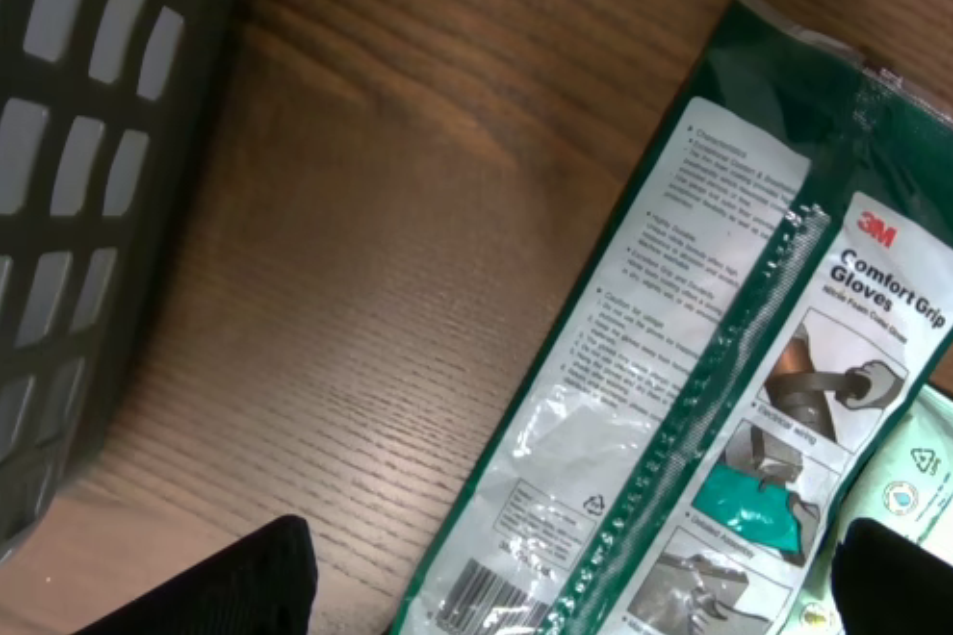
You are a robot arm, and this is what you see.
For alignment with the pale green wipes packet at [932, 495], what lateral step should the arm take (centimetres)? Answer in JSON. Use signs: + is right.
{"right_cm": 13.7}
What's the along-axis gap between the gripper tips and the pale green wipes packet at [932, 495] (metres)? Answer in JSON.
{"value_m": 0.113}
